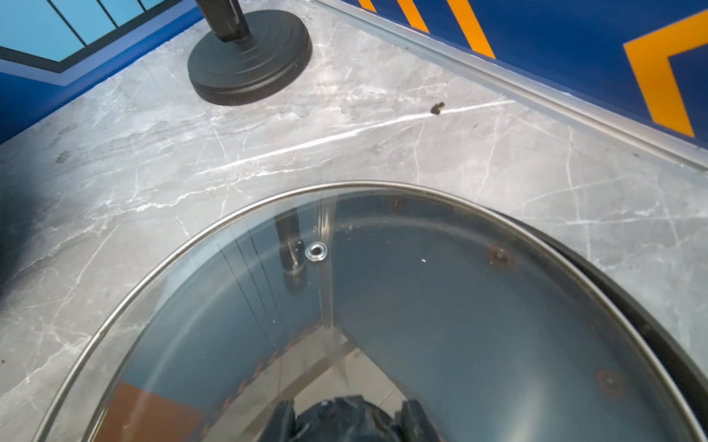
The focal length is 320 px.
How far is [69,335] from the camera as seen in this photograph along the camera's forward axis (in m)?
0.185

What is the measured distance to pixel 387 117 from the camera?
24.0cm

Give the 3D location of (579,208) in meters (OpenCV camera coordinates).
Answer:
(0.123, -0.006, 0.178)

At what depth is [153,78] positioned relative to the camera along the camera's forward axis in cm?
32.2

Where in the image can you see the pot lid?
(445, 305)

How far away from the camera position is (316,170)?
0.734 ft

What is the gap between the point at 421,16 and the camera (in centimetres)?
36.2

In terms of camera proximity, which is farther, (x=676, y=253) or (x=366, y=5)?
(x=366, y=5)

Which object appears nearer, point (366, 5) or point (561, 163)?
point (561, 163)

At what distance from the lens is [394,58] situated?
27.6 centimetres

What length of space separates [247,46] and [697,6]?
312 mm

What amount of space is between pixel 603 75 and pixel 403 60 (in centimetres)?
16.0

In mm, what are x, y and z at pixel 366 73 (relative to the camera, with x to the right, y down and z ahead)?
(10, -114, 272)

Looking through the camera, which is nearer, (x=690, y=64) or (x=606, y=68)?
(x=690, y=64)

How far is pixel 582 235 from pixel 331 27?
0.274 m

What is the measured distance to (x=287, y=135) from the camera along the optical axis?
247mm

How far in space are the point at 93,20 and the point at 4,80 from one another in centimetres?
10.2

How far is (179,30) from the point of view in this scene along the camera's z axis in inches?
15.11
